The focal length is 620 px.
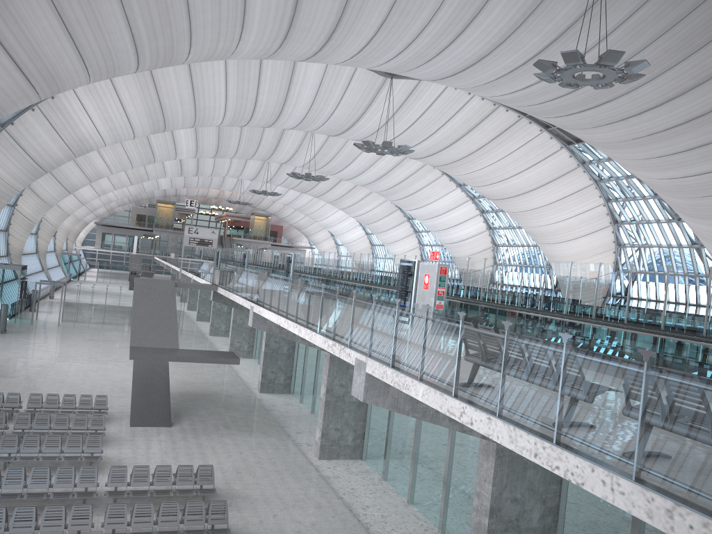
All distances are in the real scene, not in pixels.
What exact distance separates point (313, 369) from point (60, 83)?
1574 cm

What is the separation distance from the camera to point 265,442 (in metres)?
21.7

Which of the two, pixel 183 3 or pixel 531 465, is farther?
pixel 183 3

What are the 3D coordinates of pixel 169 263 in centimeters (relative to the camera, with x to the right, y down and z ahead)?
(-1843, -38, 6086)

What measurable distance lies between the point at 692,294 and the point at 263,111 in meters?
35.9

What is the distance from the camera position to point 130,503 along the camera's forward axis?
1539 cm

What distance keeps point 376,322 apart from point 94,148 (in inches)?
1489

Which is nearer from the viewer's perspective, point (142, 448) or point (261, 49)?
point (142, 448)

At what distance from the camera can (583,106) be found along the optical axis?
3288cm

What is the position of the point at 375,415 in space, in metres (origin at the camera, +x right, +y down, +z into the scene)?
(0.64, 4.98, 20.70)

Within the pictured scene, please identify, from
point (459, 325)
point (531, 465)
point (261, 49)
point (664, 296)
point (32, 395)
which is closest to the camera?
point (459, 325)

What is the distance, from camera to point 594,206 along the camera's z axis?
165ft

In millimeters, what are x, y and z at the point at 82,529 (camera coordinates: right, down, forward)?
(-5664, 5433, 12764)

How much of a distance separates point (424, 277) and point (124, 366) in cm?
2213

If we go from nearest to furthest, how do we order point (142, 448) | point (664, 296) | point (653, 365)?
point (653, 365), point (664, 296), point (142, 448)

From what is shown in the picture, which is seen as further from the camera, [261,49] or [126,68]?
[261,49]

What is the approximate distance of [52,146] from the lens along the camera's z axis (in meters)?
38.6

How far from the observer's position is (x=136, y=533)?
1300 cm

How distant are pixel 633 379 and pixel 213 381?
28.3 m

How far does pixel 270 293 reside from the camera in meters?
17.7

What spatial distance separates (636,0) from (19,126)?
33.0 m

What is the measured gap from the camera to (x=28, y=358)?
31928mm

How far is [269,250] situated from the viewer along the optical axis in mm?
47517
